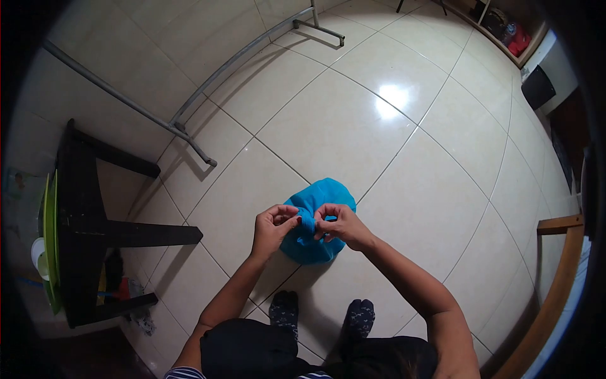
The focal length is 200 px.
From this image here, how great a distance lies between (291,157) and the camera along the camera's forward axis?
59.8 cm

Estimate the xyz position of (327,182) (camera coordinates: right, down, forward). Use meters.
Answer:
(0.065, -0.023, 0.464)

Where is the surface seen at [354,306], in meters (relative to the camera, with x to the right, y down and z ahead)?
(0.155, 0.329, 0.474)

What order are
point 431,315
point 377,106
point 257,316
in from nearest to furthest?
point 431,315 < point 257,316 < point 377,106

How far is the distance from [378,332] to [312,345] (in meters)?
0.21

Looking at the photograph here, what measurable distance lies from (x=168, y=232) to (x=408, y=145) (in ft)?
3.63

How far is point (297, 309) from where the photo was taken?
49.7cm

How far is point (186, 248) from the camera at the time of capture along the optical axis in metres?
0.60

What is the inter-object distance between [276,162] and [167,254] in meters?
0.67

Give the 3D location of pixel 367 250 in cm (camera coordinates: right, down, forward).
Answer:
(11.7, 10.1, 31.5)

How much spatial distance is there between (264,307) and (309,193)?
1.315 feet

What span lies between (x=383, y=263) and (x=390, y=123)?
46.2 cm

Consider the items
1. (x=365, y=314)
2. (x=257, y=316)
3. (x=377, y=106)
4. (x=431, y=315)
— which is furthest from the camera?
(x=377, y=106)

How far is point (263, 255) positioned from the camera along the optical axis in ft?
1.06

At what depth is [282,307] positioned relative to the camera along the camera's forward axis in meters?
0.50

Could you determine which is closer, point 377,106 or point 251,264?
point 251,264

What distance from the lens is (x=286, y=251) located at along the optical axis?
49.8cm

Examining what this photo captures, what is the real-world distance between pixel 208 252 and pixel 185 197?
13.58 inches

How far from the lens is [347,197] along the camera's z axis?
46.3cm

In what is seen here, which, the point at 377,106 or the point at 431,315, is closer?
the point at 431,315

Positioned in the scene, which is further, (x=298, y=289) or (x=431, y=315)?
(x=298, y=289)

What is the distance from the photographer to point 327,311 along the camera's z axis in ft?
1.62

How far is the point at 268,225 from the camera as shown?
1.131 ft
